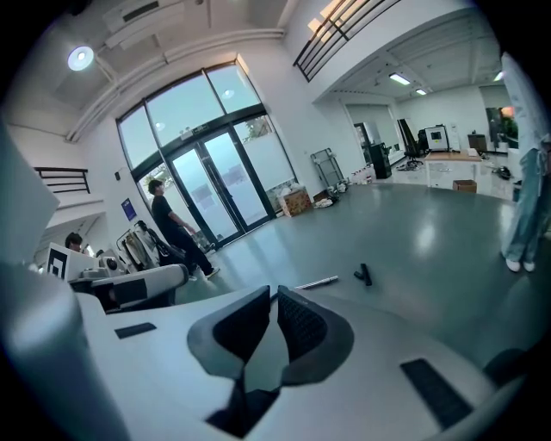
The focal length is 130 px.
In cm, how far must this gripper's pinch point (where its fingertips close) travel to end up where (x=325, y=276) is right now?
117.6

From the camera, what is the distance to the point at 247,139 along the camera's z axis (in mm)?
2606

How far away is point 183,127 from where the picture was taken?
6.789 feet

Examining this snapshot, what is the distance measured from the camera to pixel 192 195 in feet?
8.27

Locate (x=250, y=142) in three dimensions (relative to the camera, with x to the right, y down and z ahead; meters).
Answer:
(-0.550, -1.829, 2.642)

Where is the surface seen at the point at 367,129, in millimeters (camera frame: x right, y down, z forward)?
(3124, -3177, 3289)

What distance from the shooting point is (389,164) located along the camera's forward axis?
2.98 meters

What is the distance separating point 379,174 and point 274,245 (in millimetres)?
3818

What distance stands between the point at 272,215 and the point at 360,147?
3.31 m

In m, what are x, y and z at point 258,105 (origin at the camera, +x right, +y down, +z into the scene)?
(-0.382, -2.725, 2.386)

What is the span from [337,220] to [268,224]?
1.61 m

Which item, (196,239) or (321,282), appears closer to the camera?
(321,282)

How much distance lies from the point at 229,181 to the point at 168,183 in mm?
1388

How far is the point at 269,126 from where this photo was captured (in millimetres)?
2650

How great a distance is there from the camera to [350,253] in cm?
117.4

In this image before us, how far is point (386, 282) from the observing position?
0.74 m

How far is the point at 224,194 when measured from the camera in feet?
8.87

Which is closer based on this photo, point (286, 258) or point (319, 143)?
point (286, 258)

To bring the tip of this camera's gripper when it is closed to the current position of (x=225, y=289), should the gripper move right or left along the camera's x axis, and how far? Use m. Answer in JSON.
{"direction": "left", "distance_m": 0.619}

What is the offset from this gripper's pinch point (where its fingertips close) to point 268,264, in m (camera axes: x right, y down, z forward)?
(-0.084, 0.490, 1.528)

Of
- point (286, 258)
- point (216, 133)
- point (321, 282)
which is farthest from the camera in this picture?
point (216, 133)

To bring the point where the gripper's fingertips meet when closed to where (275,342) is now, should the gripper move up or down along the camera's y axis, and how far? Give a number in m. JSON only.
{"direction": "down", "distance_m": 0.785}

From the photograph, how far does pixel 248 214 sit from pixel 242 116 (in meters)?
2.27

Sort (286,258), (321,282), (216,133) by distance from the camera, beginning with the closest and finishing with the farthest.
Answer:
1. (321,282)
2. (286,258)
3. (216,133)

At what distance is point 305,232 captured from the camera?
1973 millimetres

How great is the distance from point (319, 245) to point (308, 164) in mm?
2121

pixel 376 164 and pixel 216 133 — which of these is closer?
pixel 216 133
